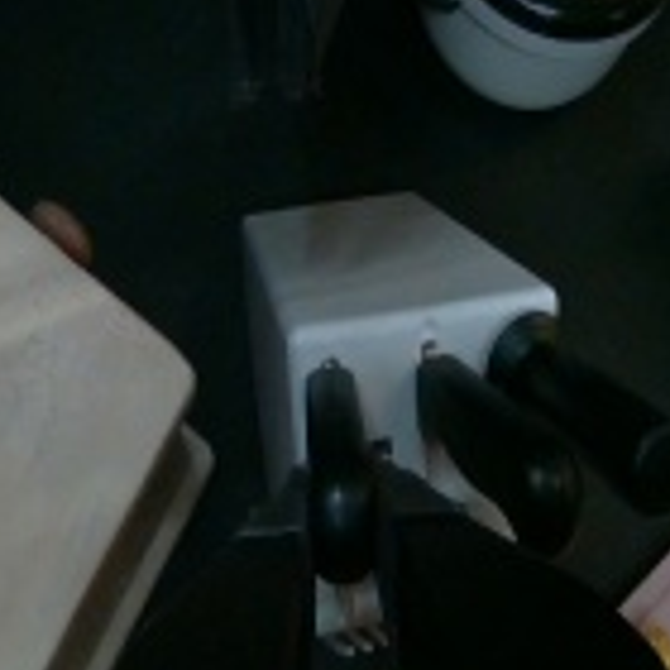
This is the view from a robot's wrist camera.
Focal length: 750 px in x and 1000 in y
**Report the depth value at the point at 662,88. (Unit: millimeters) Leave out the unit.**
364

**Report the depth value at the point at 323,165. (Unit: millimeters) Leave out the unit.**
337

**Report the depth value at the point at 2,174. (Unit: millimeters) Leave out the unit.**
320

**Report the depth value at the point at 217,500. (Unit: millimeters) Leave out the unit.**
301

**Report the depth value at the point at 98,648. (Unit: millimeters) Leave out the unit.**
274

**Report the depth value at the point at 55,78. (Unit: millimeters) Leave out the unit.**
332

